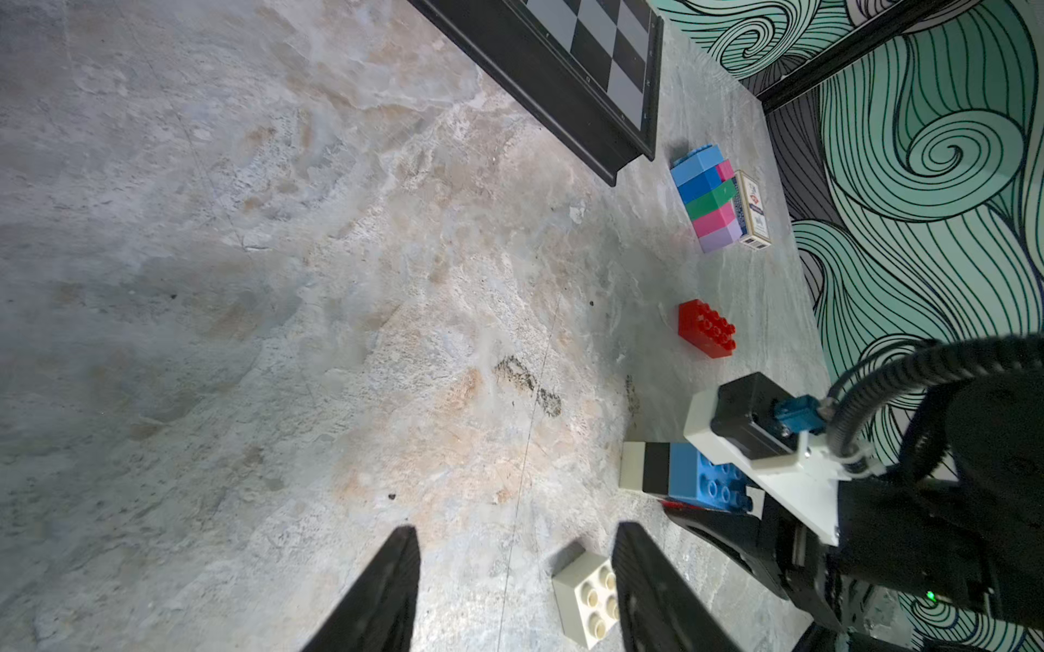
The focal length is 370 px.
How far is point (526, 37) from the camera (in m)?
0.247
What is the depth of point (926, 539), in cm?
18.5
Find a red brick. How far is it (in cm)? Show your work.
Location: (706, 328)
Edge pixels: (678, 309), (735, 349)
Span in pixels = sqrt((735 - 678)^2 + (349 - 309)^2) = 70 px
True span ≈ 7.0 cm
Distance = focal length * true span / span in pixels = 370 * 7.0 / 70 = 37.0 cm
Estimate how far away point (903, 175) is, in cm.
58.2
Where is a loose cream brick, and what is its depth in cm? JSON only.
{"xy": [588, 598], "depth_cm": 19.9}
